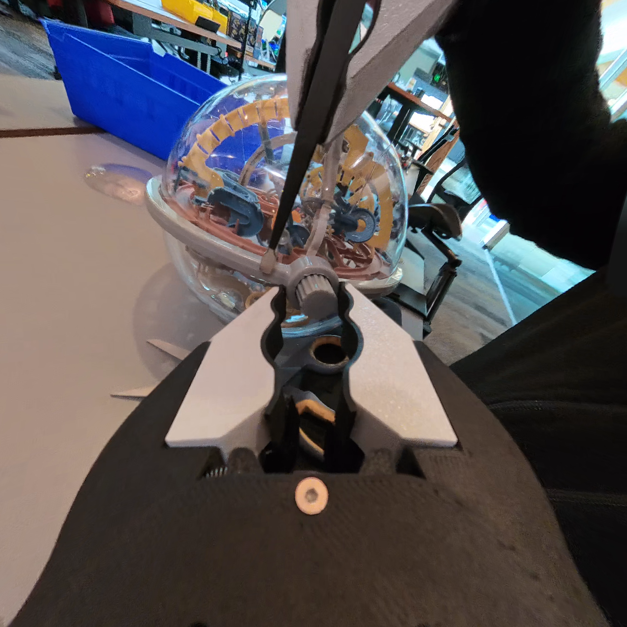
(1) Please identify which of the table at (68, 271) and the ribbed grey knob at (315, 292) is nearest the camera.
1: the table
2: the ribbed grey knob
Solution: 2
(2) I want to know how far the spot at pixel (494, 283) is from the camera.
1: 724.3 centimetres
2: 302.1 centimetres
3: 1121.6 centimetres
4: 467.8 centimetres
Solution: 2
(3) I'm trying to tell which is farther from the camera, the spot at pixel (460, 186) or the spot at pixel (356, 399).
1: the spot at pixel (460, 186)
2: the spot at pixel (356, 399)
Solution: 1
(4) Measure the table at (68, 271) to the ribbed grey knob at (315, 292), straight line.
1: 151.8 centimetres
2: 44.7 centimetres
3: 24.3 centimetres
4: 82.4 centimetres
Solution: 3
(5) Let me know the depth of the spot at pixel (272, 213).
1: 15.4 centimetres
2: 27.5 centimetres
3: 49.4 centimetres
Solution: 1
